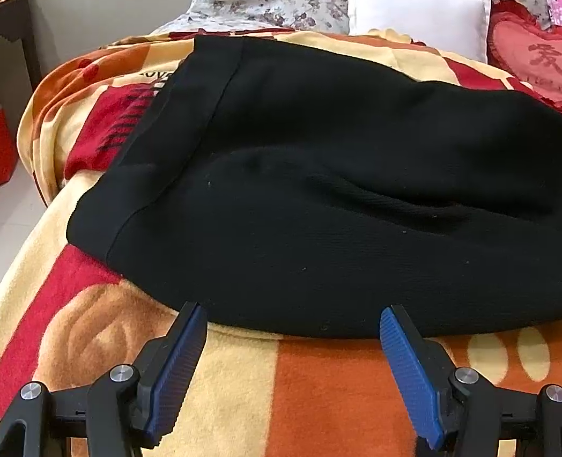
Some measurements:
Please tell me the depth of the patterned blanket at <324, 417> as seen from the camera. Answer in a sentence. Answer: The depth of the patterned blanket at <324, 417> is 147 millimeters.
Please tell me the depth of the spot at pixel <38, 271> as seen from the camera. Answer in a sentence. Answer: The depth of the spot at pixel <38, 271> is 202 millimeters.
Please tell me the depth of the spot at pixel <402, 286> as seen from the camera. Answer in a sentence. Answer: The depth of the spot at pixel <402, 286> is 178 millimeters.
Please tell me the depth of the spot at pixel <31, 70> as seen from the camera. Answer in a sentence. Answer: The depth of the spot at pixel <31, 70> is 1138 millimeters.
Please tell me the depth of the spot at pixel <323, 109> as seen from the camera. Answer in a sentence. Answer: The depth of the spot at pixel <323, 109> is 264 millimeters.
Please tell me the depth of the spot at pixel <238, 115> as seen from the camera. Answer in a sentence. Answer: The depth of the spot at pixel <238, 115> is 268 millimeters.
Which of the spot at pixel <556, 311> and the spot at pixel <97, 163> is at the front, depth-wise? Answer in a sentence. Answer: Weighing the spot at pixel <556, 311> against the spot at pixel <97, 163> for camera distance, the nearer is the spot at pixel <556, 311>.
